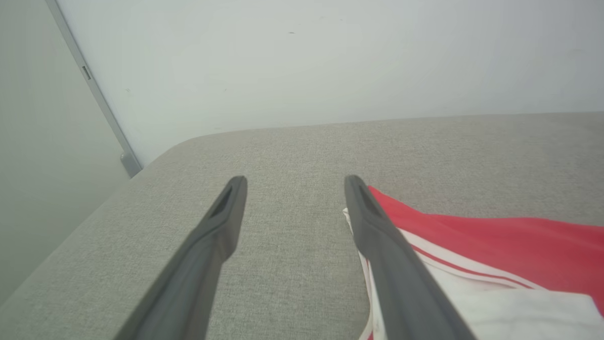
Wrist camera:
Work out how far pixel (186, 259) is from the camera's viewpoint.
Approximately 0.067 m.
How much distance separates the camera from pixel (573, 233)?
I'd estimate 0.200 m.
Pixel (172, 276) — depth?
Looks like 0.062 m.
